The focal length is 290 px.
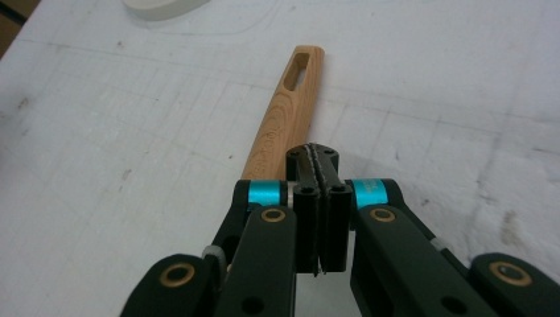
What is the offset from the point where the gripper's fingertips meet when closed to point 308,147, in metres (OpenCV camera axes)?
(0.001, -0.010, -0.010)

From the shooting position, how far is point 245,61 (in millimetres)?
173

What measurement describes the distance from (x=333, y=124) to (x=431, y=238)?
0.07 meters

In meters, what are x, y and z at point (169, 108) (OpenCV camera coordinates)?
(-0.073, -0.033, 0.191)

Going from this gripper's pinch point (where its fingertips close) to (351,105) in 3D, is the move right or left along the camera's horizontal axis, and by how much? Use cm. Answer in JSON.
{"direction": "right", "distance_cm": 2.4}

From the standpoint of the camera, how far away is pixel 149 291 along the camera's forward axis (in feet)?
0.16

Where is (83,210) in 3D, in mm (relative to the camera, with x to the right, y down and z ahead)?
(-134, 36, 196)

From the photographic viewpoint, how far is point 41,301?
18.2 cm

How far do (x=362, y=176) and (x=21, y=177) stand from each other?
0.30 metres

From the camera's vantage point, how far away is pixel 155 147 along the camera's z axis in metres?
0.18

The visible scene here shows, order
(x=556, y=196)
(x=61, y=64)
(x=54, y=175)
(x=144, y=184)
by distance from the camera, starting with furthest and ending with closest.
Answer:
1. (x=61, y=64)
2. (x=54, y=175)
3. (x=144, y=184)
4. (x=556, y=196)

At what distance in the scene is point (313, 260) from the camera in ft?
0.25

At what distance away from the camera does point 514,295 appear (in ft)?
0.16

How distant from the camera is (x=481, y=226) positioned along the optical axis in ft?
0.30

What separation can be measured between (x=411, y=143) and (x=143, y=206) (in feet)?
0.49

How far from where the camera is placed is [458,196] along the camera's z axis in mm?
98

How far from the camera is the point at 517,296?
48 millimetres

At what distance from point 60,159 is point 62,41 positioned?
0.18m

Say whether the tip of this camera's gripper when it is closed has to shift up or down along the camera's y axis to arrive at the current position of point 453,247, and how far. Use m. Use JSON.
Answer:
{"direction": "down", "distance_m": 0.023}

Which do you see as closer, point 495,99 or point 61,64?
point 495,99

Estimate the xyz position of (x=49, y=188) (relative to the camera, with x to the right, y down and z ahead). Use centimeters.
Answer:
(-18.4, 2.4, 22.7)

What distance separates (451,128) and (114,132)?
0.703 feet

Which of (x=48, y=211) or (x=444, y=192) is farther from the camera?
(x=48, y=211)

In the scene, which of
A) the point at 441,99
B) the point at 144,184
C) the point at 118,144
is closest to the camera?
the point at 441,99

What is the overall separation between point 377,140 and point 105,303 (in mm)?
166

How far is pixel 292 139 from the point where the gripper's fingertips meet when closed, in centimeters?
2.0

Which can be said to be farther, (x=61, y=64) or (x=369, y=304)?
(x=61, y=64)
